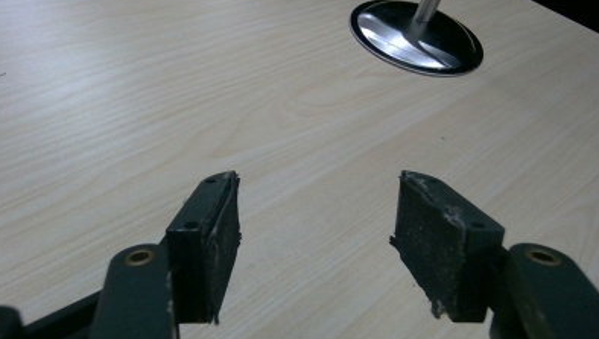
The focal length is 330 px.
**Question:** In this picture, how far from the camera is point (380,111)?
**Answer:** The camera is 11.0 in from point (380,111).

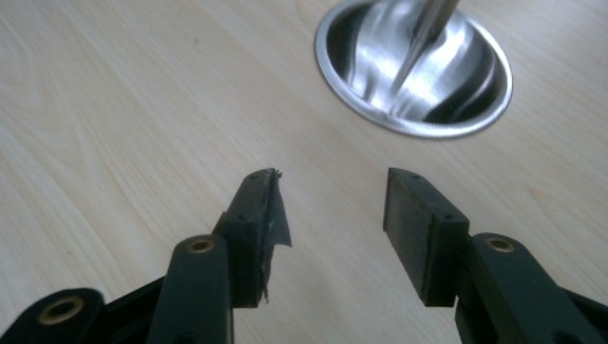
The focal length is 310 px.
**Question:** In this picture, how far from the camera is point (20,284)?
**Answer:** The camera is 5.7 in from point (20,284).

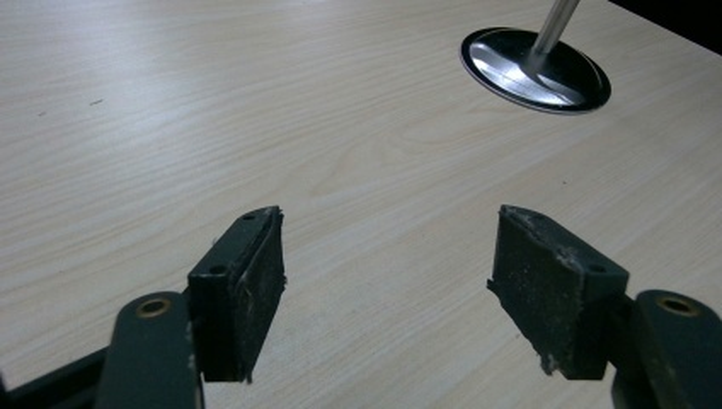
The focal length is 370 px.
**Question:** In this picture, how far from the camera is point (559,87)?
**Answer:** The camera is 13.2 in from point (559,87).

